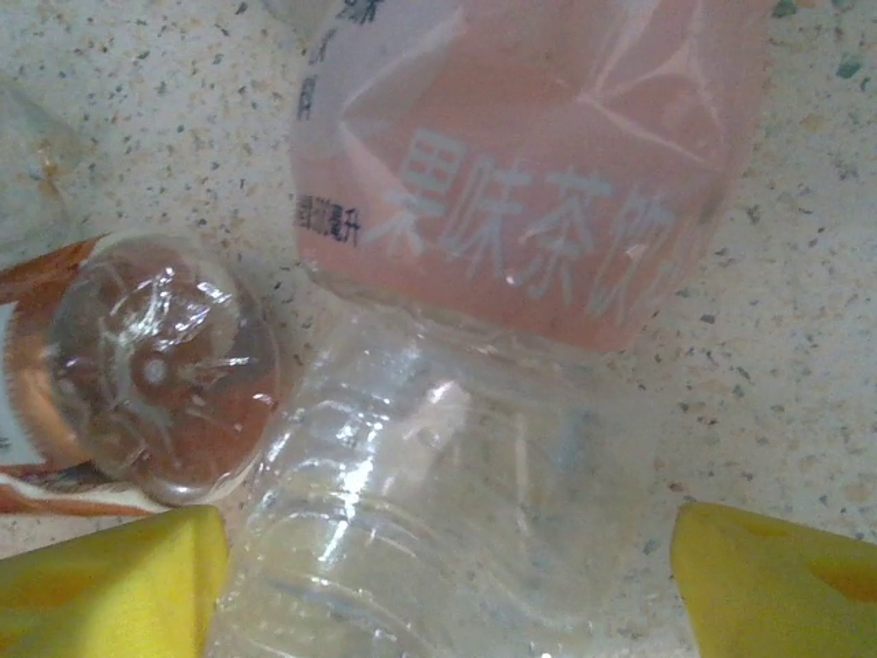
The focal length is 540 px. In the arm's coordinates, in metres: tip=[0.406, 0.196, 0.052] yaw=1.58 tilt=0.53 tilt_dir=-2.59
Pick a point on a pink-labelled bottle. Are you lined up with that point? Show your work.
Pink-labelled bottle: at (515, 167)
Where the gripper would land: (494, 475)
Gap right in the picture ≈ 0.017 m
Gap up in the picture ≈ 0.055 m
Picture right, in the arm's axes = (cos(yaw), sin(yaw)) = (cos(1.58), sin(1.58)) = (-0.009, 1.000)
Picture up, in the arm's axes = (-sin(yaw), cos(yaw)) = (-1.000, -0.009)
Move = gap right × picture right + gap up × picture up = 0.017 × (-0.009, 1.000) + 0.055 × (-1.000, -0.009) = (-0.055, 0.017) m
Target = tip + move = (0.406, 0.196) + (-0.055, 0.017) = (0.351, 0.213) m
Length of the move = √((-0.055)² + 0.017²) = 0.058 m
Lined up (within 0.02 m)? 0.058 ≥ 0.02, so no
